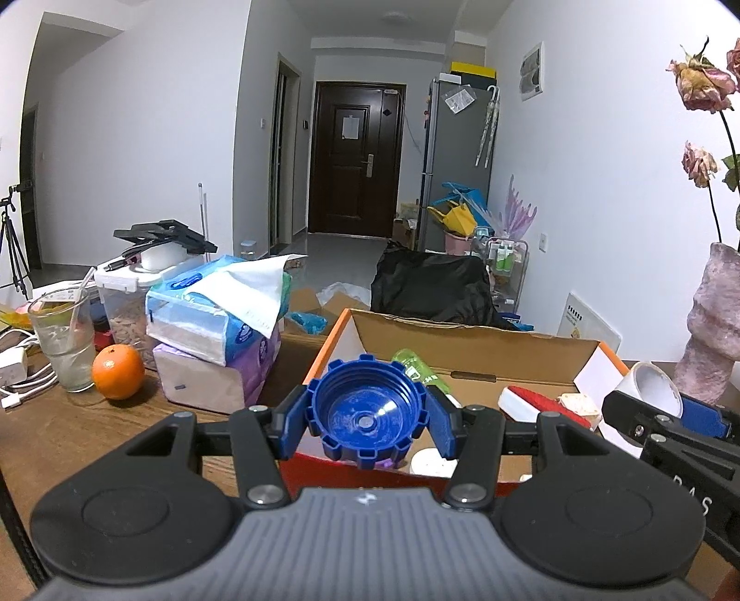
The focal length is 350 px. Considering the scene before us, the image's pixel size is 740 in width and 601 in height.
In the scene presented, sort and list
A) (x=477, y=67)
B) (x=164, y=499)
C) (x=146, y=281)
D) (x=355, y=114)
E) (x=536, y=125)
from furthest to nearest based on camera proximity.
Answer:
(x=355, y=114), (x=477, y=67), (x=536, y=125), (x=146, y=281), (x=164, y=499)

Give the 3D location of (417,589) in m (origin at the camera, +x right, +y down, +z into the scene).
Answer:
(0.007, 0.040, 0.036)

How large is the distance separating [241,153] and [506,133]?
6.507 feet

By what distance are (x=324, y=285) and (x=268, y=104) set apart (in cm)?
174.5

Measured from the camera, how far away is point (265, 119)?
264.3cm

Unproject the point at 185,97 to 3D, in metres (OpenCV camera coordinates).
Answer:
(-1.383, -1.598, 1.986)

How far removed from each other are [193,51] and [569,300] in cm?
295.6

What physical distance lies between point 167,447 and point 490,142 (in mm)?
2932

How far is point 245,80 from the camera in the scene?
2074 mm

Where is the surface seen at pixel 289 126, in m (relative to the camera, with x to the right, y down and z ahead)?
(-0.882, -2.020, 3.404)

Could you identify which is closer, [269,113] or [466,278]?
[466,278]

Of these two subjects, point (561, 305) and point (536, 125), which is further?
point (536, 125)

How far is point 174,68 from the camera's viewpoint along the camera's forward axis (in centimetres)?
187.7

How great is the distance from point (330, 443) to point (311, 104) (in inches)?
182.10

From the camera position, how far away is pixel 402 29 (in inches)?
117.02

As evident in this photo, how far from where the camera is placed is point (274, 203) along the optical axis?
338.5cm

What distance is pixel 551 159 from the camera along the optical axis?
1456 mm

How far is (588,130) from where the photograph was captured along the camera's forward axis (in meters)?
1.083

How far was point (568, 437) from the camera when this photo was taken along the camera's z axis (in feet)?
0.272

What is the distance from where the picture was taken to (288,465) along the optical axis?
0.645ft

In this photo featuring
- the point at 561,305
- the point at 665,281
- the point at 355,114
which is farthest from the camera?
the point at 355,114

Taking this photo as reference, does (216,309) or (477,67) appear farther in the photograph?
(477,67)

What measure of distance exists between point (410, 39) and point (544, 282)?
358.9cm
